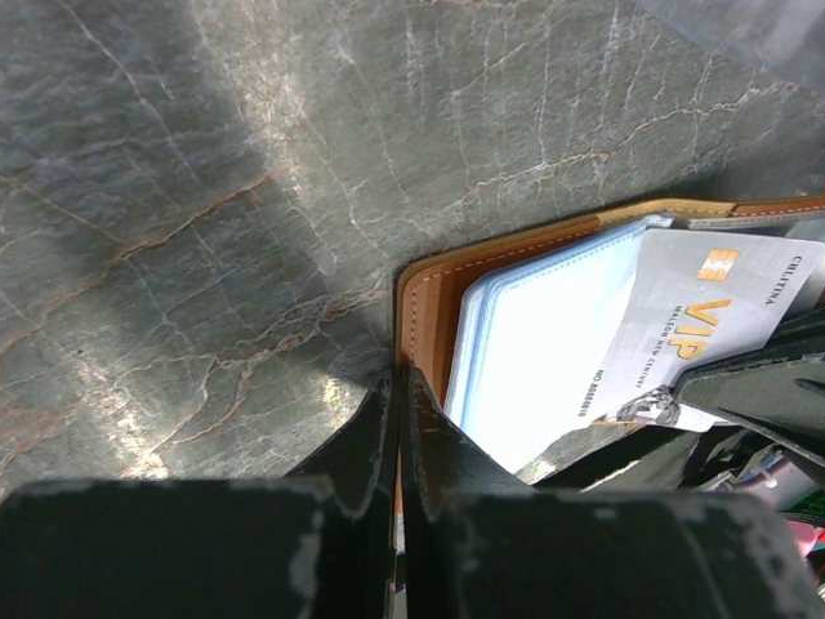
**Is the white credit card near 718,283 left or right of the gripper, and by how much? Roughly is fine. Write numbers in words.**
ten centimetres right

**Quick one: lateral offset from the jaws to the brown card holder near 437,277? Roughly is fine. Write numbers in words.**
one centimetre right

